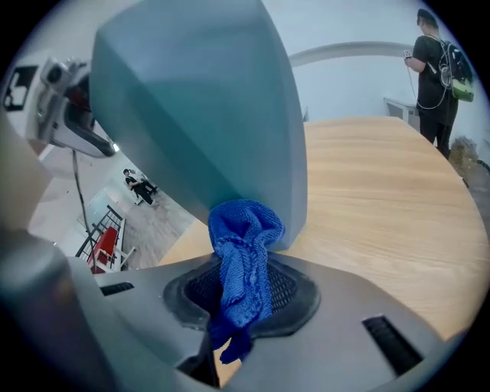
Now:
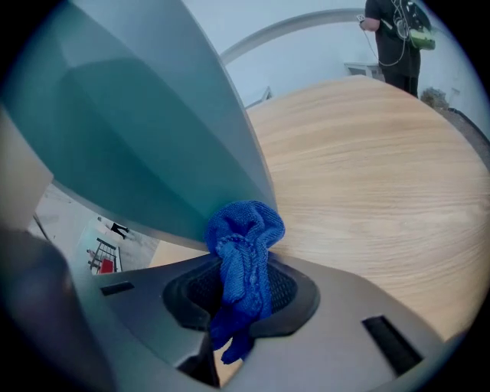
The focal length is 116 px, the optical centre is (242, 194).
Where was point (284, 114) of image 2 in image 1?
[322, 144]
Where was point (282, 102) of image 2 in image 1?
[321, 130]
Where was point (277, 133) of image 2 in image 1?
[314, 163]
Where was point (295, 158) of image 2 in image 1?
[327, 192]
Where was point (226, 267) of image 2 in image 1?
on the gripper
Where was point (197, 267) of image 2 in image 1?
on the gripper
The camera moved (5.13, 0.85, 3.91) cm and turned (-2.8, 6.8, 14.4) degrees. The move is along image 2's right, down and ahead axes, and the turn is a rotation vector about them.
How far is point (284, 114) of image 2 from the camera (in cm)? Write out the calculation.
In image 1: (322, 144)
Lens distortion: too large to triangulate
Depth by eye ≈ 33.6 cm
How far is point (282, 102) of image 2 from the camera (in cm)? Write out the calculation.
In image 1: (321, 130)
Lens distortion: too large to triangulate
Depth by eye ≈ 43.8 cm
